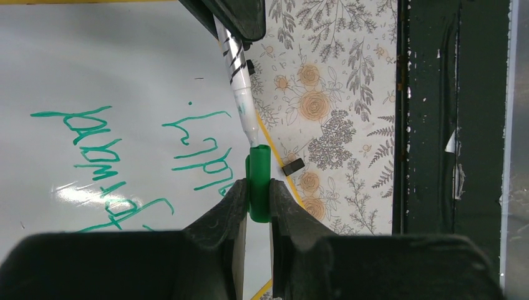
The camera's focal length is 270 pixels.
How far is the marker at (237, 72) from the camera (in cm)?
12.8
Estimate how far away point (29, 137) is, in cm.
20.5
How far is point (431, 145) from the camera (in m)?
0.358
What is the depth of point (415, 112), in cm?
35.5
